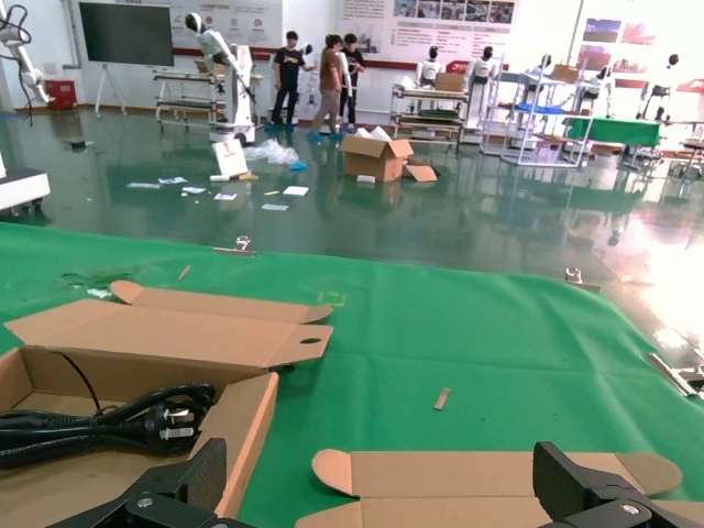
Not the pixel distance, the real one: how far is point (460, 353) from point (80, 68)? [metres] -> 6.772 m.
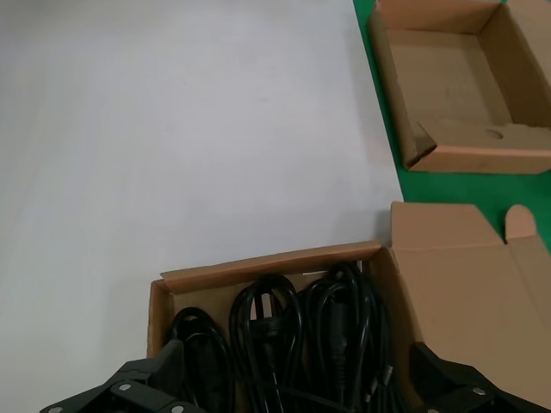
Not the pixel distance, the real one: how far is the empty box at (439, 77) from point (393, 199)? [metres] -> 0.215 m.
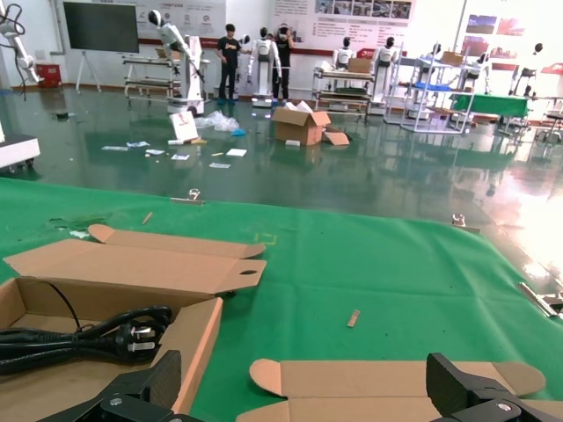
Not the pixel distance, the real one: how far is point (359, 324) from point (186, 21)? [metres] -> 6.091 m.
